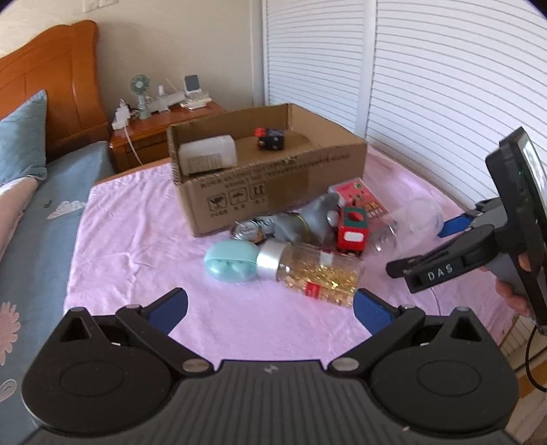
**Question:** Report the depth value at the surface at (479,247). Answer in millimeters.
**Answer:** Approx. 140 mm.

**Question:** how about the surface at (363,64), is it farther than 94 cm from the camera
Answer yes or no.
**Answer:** No.

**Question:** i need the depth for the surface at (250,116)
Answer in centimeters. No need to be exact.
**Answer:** Approx. 47 cm.

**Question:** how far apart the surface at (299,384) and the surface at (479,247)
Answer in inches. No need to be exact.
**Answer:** Approx. 7 in.

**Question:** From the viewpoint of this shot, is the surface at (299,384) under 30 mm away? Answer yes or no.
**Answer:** No.

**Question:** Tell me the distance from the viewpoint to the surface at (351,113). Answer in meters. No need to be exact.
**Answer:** Approx. 0.77 m.

